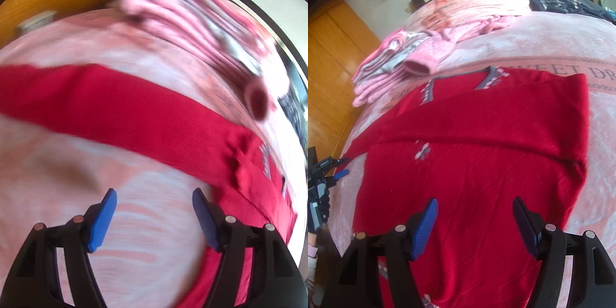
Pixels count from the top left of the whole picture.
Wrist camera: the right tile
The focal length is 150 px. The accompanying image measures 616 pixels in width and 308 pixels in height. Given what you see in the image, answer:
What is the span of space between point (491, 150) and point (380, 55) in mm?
608

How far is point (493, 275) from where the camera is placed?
113mm

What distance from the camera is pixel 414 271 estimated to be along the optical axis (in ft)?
0.500

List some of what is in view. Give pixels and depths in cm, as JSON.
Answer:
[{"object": "red knit sweater", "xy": [474, 132], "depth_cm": 20.7}]

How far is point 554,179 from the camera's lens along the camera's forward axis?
0.133 meters

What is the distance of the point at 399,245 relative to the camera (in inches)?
2.41

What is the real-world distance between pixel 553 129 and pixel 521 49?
289mm

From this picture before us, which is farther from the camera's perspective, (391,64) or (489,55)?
(391,64)

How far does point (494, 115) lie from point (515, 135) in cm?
4.8

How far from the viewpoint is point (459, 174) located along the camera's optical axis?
19.0cm

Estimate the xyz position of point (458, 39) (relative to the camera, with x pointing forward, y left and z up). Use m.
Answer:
(0.459, 0.028, 0.469)

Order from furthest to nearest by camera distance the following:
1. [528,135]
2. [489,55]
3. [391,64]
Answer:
[391,64] > [489,55] > [528,135]

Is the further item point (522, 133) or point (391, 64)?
point (391, 64)

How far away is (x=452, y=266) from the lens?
136 mm

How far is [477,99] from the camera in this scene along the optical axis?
9.07 inches

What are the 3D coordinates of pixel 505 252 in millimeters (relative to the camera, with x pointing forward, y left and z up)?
(122, -43, -103)

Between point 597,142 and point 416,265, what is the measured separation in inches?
11.64

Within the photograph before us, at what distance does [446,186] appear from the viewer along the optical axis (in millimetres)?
191
